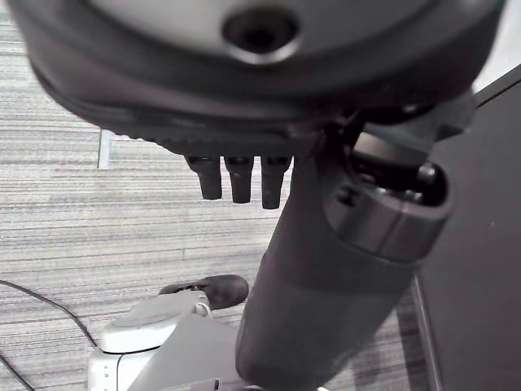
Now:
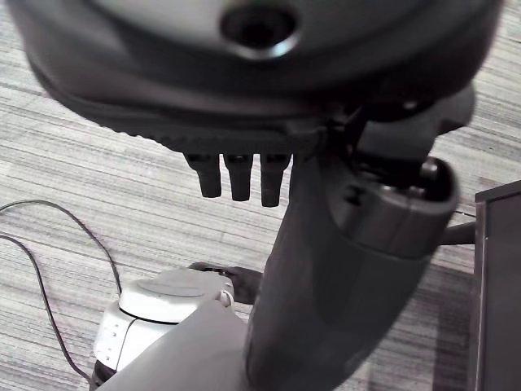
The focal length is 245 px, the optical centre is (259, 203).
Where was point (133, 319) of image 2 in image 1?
on the gripper
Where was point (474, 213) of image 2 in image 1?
out of view
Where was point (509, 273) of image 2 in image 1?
out of view
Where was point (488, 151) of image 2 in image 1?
out of view
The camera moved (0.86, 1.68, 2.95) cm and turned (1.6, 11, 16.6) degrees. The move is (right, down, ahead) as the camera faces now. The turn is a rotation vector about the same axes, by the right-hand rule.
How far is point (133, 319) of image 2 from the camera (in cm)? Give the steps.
Same point in image 1: it moves with the camera, so can't triangulate
Estimated depth: about 6.7 cm
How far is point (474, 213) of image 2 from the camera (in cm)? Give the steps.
Same point in image 1: out of view, so can't triangulate
Estimated depth: about 58.2 cm
